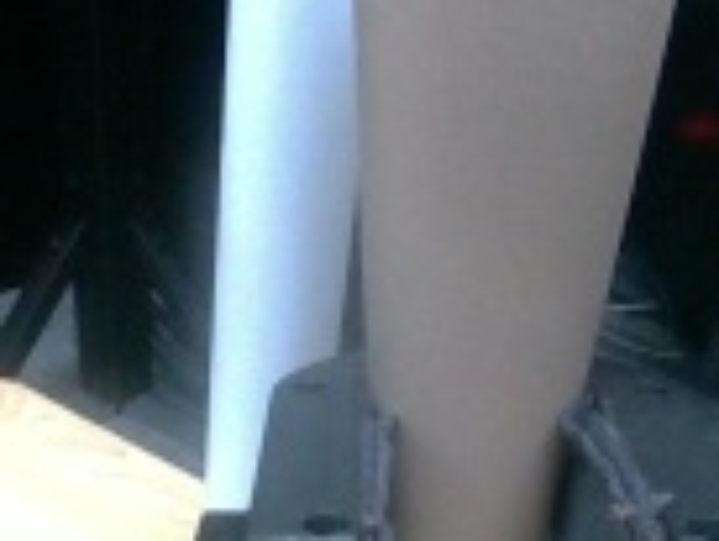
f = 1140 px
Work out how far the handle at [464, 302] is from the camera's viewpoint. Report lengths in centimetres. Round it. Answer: Roughly 8 cm
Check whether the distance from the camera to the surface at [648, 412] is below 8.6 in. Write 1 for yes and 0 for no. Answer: 1
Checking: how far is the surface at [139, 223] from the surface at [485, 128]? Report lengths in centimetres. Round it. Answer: Roughly 160 cm
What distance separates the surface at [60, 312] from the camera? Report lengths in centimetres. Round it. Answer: Roughly 194 cm
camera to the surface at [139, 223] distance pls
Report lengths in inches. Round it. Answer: Roughly 65 in
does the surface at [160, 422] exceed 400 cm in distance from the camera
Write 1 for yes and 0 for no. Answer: 0
